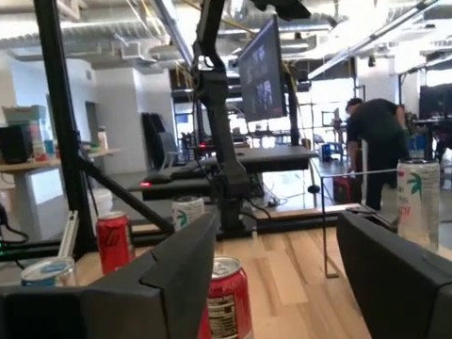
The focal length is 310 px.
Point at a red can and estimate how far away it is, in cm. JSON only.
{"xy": [114, 225], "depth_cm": 56.7}
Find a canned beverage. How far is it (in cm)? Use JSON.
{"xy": [51, 272], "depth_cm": 33.7}
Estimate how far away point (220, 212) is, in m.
0.771
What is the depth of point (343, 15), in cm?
438.9
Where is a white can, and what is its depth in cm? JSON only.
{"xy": [417, 170], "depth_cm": 44.4}
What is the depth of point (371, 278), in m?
0.083
